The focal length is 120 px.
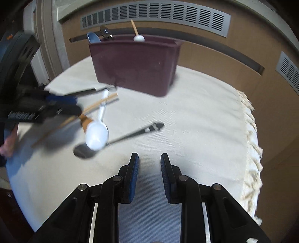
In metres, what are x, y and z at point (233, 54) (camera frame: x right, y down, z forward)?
(0.245, -0.211, 0.215)

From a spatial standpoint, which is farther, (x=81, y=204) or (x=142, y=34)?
(x=142, y=34)

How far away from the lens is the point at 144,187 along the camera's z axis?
117 millimetres

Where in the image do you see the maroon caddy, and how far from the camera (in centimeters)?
(135,63), 17.6 centimeters

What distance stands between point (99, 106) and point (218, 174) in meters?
0.222

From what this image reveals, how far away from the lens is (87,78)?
265mm

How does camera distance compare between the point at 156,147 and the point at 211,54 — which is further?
the point at 211,54

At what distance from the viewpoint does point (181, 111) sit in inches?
7.54

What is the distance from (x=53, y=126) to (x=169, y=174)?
21.7 cm

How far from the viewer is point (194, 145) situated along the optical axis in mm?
152

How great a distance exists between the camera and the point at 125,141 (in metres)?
0.154

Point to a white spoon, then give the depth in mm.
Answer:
(97, 133), 154 mm

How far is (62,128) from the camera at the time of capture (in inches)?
6.40

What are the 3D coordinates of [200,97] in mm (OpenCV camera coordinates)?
(108, -62, 221)

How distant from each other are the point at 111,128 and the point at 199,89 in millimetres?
208

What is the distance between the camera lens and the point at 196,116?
185 mm

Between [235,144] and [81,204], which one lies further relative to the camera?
[235,144]

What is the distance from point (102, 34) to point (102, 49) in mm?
75

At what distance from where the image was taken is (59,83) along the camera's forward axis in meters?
0.262
